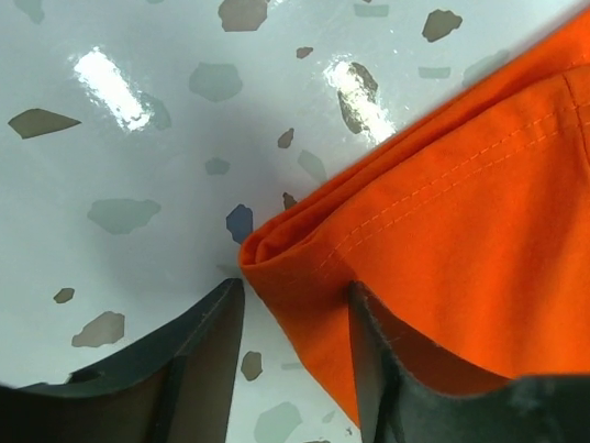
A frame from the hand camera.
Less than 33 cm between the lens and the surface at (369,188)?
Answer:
yes
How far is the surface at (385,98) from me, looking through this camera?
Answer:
The depth of the surface at (385,98) is 13.4 cm.
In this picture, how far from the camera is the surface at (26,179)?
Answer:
From the lens, the surface at (26,179) is about 13.2 cm away.
